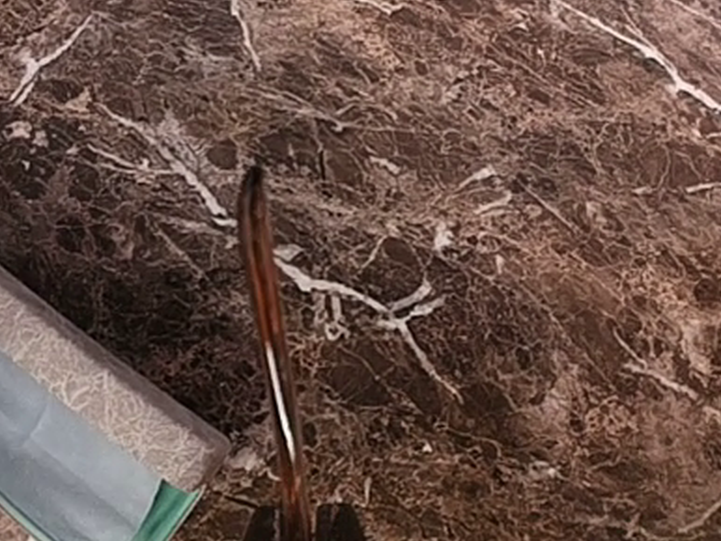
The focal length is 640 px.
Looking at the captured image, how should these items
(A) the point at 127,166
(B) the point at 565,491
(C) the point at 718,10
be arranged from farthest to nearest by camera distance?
(C) the point at 718,10
(A) the point at 127,166
(B) the point at 565,491

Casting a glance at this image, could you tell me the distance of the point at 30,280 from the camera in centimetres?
27.0

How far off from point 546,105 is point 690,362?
16.3 cm

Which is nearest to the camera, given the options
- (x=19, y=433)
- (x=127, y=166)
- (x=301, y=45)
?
(x=19, y=433)

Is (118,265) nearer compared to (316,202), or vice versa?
(118,265)

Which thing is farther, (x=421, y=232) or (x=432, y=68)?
(x=432, y=68)

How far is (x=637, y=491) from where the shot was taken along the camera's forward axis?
0.280m

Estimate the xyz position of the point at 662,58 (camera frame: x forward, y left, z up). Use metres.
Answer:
(0.377, -0.203, 0.135)

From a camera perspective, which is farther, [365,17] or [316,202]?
[365,17]

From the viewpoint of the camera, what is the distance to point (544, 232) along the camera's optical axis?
0.319 m

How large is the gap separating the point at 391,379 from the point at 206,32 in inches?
8.28

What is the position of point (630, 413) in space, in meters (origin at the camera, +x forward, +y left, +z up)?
(0.293, -0.133, -0.072)

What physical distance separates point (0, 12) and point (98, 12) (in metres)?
0.064

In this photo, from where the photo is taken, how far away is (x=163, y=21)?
32.9 cm

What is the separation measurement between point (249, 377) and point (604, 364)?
0.170 metres

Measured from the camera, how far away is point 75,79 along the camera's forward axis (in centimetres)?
30.9

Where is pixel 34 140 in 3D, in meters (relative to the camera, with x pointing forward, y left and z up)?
(0.293, 0.166, 0.064)

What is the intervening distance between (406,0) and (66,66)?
201mm

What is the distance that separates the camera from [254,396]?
27.0 cm

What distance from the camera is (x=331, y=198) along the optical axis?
1.007ft

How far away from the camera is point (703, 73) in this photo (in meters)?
0.380

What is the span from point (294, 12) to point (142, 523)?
0.911 feet

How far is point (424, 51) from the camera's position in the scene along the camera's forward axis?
34.7cm
